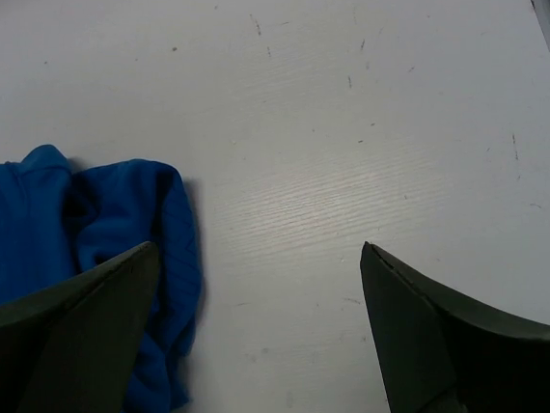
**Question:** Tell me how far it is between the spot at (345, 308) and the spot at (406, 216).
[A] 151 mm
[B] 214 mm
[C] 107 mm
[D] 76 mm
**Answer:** C

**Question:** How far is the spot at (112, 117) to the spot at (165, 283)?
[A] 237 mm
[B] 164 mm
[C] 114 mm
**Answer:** A

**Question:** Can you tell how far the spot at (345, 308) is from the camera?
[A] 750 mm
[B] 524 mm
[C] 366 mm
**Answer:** C

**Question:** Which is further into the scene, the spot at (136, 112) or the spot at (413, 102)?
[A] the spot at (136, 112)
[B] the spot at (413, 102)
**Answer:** A

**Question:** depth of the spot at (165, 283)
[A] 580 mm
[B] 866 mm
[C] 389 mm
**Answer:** C

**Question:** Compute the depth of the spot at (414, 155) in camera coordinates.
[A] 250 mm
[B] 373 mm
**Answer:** B

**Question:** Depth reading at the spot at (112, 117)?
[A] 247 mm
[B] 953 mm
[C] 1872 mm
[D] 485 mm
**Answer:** D

